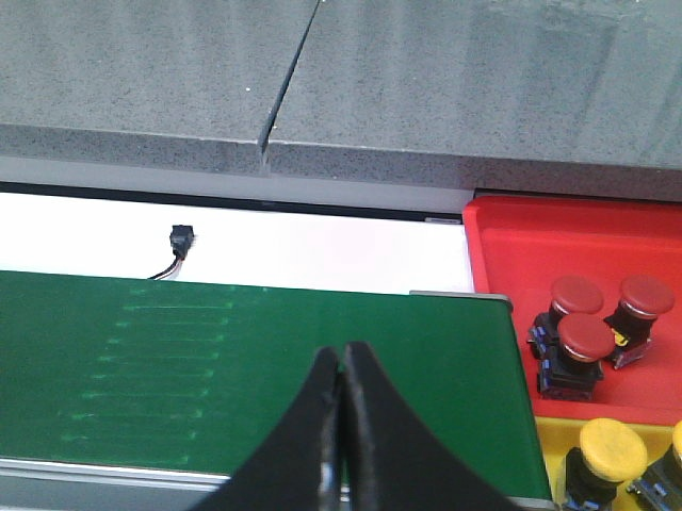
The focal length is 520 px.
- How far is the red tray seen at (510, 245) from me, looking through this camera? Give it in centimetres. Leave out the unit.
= 55.2
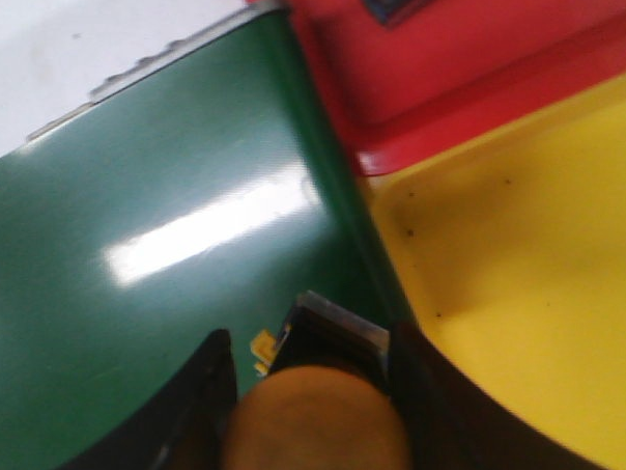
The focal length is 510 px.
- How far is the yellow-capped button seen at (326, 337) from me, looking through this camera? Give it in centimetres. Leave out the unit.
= 13.3
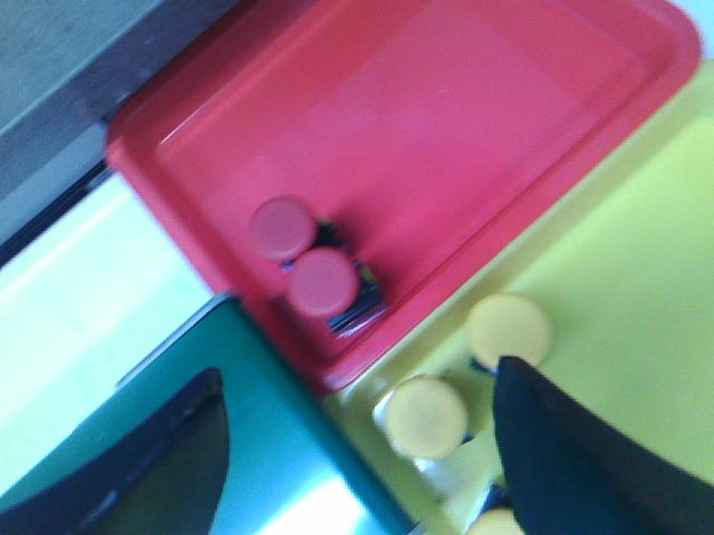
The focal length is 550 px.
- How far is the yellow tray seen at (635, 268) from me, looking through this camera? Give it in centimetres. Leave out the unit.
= 32.1
